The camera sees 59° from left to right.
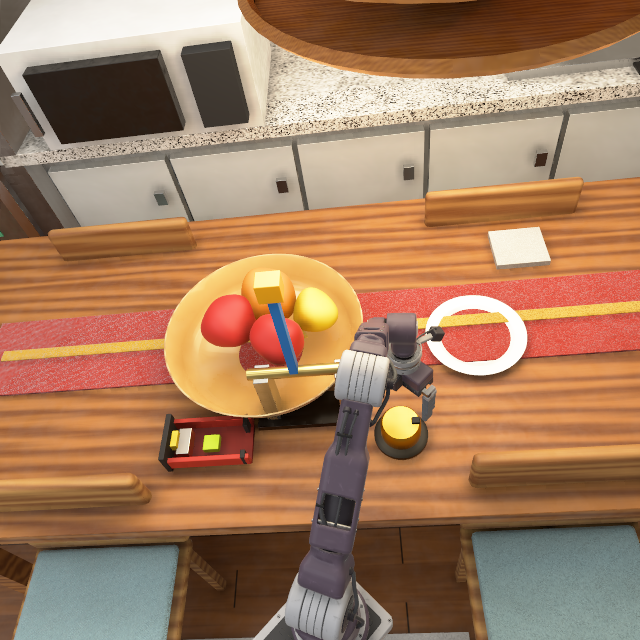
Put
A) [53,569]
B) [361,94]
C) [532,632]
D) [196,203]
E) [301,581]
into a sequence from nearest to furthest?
[301,581] → [532,632] → [53,569] → [361,94] → [196,203]

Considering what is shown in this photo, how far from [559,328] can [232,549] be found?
1328 mm

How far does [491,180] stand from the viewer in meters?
2.18

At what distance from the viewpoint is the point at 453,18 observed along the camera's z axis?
0.75m

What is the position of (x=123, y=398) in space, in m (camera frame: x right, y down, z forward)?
(-0.530, 0.212, 1.521)

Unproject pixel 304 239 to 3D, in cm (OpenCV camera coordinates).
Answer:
(-5.0, -25.8, 180.6)

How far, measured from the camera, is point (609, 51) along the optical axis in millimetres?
1880

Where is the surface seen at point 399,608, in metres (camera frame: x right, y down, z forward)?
(0.256, 0.927, 1.812)

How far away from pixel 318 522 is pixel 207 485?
625 mm

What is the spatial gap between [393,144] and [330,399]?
3.536 ft

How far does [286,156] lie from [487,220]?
78.7 cm

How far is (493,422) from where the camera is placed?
4.416 ft

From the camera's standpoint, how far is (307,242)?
1.80 m

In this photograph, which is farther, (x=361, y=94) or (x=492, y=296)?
(x=361, y=94)

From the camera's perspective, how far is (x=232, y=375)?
1500 mm

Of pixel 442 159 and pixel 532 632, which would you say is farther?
pixel 442 159

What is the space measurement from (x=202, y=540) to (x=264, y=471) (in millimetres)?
856

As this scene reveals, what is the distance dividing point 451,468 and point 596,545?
18.45 inches

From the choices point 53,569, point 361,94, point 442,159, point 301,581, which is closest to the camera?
point 301,581

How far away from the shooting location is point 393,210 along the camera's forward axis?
183.6 centimetres

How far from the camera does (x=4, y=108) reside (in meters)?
1.96

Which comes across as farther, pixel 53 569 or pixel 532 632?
pixel 53 569

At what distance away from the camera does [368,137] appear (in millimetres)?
2028
